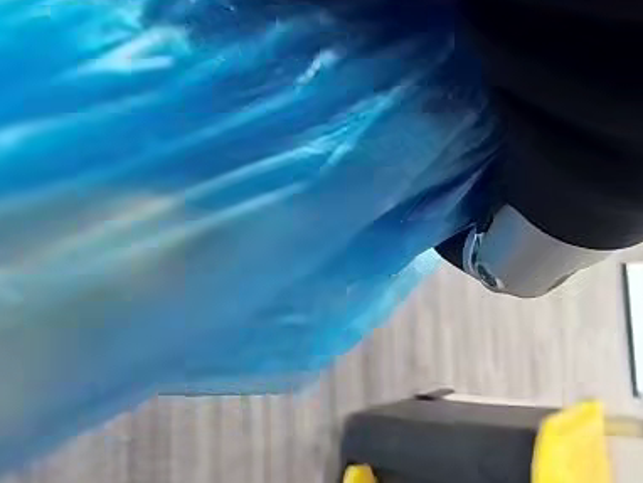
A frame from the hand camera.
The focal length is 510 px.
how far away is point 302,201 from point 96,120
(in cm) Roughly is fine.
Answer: Roughly 3 cm in a straight line.
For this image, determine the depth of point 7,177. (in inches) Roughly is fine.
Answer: The camera is 3 in from point 7,177.
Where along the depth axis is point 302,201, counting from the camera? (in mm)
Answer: About 75 mm.
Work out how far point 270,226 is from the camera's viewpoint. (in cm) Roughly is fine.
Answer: About 8 cm from the camera.
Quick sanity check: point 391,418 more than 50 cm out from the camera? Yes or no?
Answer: yes
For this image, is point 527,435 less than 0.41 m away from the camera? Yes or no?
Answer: no
